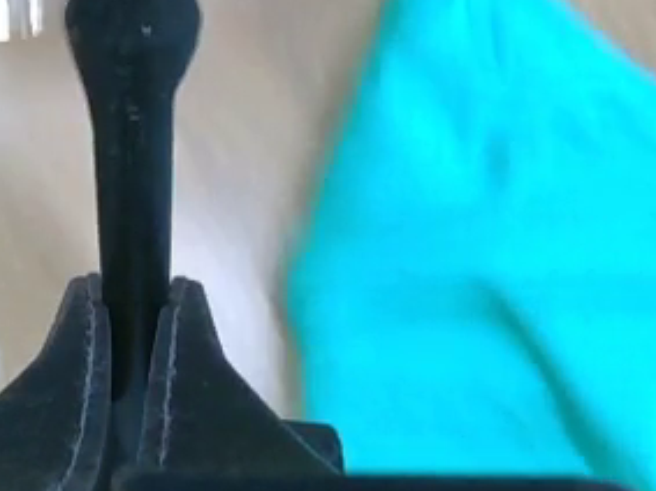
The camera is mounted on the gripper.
Input: Estimate the camera's range to the spot at pixel <429, 165>. (in cm) No need to be exact.
Output: 33
Input: Tell me: the spot at pixel <559, 207> or the spot at pixel <61, 387>, which is nearer the camera?
Output: spot at pixel <61, 387>
Input: how about the spot at pixel <341, 255>, is it farther than 20 cm from the camera
Output: Yes.
Input: For this image, determine the depth of the spot at pixel <82, 100>. (in cm) No need to be exact.
Output: 36
Input: Distance of the spot at pixel <497, 408> from the lens (cm)? No need to be exact.
Output: 34
Input: How far is the spot at pixel <606, 218> from me, looking through this camera (cm)? No need to be exact.
Output: 35
